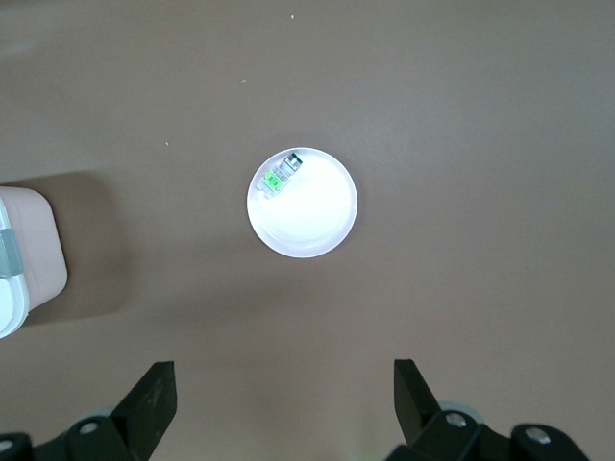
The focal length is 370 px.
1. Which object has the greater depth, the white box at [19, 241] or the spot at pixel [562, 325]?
spot at pixel [562, 325]
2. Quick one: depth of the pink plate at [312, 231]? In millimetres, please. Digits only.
644
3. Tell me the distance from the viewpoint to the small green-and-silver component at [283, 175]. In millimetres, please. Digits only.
608
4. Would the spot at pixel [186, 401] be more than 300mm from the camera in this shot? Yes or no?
yes
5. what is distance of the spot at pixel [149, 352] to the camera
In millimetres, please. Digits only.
682
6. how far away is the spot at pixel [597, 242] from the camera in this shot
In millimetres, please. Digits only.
641
